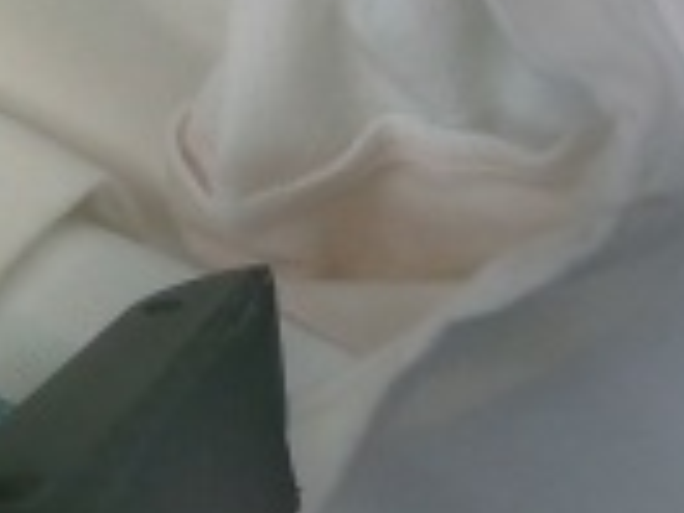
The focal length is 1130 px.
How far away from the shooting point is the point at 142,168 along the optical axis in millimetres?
230

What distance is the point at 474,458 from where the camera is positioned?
9.28 inches

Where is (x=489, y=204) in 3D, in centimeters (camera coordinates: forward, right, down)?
(18.5, 2.5, -0.9)

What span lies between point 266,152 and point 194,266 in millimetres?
24

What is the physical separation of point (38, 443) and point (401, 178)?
0.12 m

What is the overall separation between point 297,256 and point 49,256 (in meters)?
0.04

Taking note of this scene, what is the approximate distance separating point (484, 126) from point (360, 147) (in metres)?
0.02

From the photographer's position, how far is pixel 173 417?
8.2cm

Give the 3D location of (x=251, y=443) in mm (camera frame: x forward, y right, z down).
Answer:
(95, -7, 15)

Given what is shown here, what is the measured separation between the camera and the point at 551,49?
13.1cm

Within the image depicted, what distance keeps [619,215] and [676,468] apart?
0.10 metres

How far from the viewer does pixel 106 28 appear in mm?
231

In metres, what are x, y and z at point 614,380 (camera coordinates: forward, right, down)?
(0.224, 0.055, 0.025)

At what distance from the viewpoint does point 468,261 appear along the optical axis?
0.617ft

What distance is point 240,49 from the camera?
17.6cm

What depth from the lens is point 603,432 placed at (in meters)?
0.23

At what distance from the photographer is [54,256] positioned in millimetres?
189
